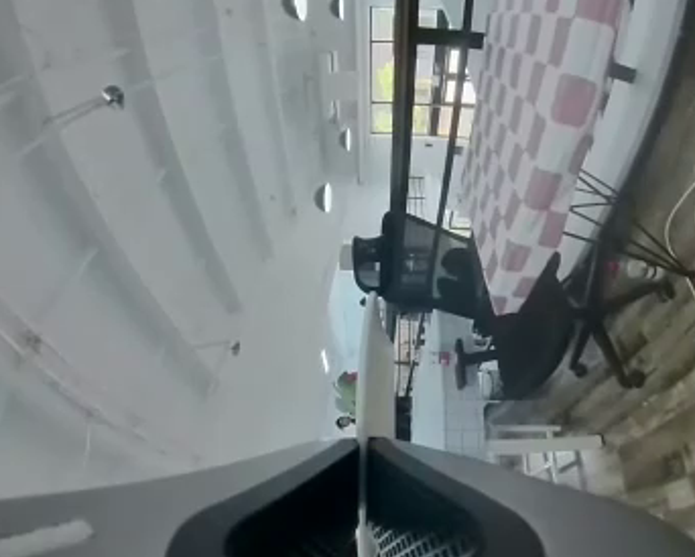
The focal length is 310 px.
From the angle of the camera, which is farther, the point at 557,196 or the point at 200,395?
the point at 200,395

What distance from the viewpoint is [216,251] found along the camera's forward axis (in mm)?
4489

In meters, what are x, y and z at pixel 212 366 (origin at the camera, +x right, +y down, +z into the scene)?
(-2.042, 1.306, 4.343)

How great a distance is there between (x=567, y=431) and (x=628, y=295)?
2.948 ft

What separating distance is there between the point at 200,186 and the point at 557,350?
439.7cm

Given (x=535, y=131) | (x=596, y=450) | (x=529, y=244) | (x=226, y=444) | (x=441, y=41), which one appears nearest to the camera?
(x=535, y=131)

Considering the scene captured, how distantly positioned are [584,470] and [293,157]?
241.67 inches

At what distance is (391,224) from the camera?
4.339 feet

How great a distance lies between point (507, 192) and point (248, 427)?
4.72 m

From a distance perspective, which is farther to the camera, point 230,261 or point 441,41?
point 230,261

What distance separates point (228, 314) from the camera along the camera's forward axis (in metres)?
4.91

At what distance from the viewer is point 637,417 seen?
88.0cm

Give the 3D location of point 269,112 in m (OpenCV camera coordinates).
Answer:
(-1.367, -2.860, 4.961)

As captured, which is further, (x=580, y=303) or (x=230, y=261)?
(x=230, y=261)

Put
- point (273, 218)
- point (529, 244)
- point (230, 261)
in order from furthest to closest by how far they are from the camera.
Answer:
point (273, 218), point (230, 261), point (529, 244)

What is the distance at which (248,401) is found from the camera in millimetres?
4463

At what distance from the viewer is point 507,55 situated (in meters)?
0.65

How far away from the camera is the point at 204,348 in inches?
166.14

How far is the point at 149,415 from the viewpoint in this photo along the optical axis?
3.02m

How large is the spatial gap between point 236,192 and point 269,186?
733mm

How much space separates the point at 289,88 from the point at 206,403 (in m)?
5.46

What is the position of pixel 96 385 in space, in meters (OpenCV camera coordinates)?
(-2.375, 0.963, 2.378)

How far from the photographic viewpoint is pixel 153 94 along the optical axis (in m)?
2.94
